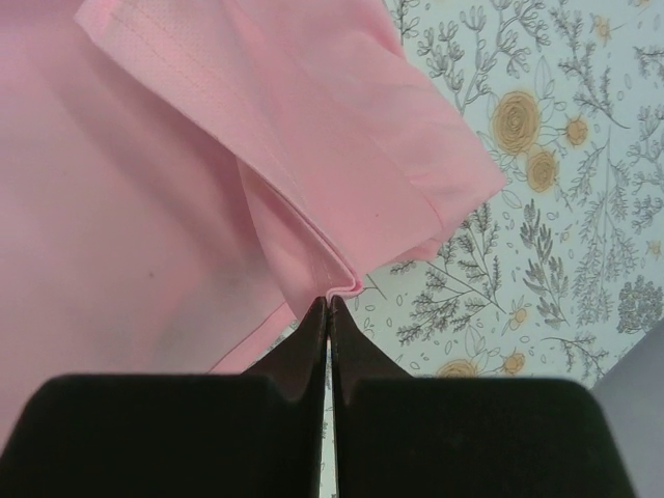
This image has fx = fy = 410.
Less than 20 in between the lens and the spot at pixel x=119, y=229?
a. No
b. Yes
b
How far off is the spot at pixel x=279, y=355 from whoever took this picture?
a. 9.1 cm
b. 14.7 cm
a
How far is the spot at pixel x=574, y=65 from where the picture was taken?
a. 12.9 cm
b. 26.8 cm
b
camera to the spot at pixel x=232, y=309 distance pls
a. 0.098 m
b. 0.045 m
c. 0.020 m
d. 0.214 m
d
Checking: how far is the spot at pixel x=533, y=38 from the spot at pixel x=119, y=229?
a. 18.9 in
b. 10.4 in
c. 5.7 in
b
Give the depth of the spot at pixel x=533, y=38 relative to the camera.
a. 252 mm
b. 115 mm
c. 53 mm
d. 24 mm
a
